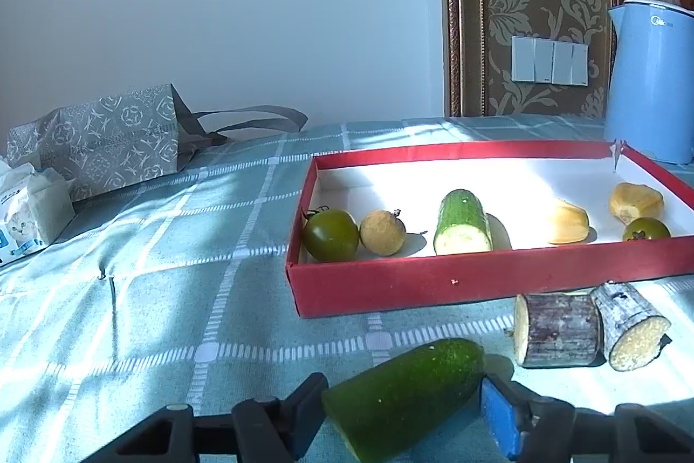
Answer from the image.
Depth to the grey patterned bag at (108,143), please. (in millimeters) About 392mm from the camera.
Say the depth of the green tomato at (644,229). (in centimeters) Depth: 22.5cm.
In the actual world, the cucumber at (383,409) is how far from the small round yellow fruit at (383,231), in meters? 0.140m
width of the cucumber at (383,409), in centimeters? 2.8cm wide.
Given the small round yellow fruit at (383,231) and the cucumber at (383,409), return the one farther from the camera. It's the small round yellow fruit.
